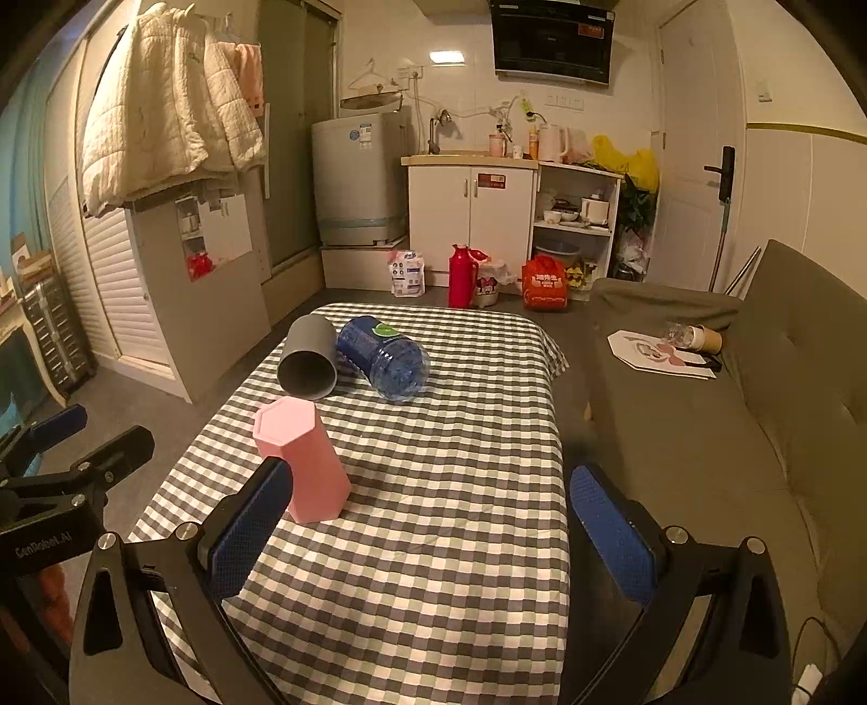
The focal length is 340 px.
the blue plastic bottle at pixel 393,360 span across = 61 millimetres.
which farther the blue plastic bottle at pixel 393,360 vs the grey round cup at pixel 305,363 = The grey round cup.
distance between the pink cup at pixel 290,431 and the grey round cup at pixel 305,363 = 226 millimetres.
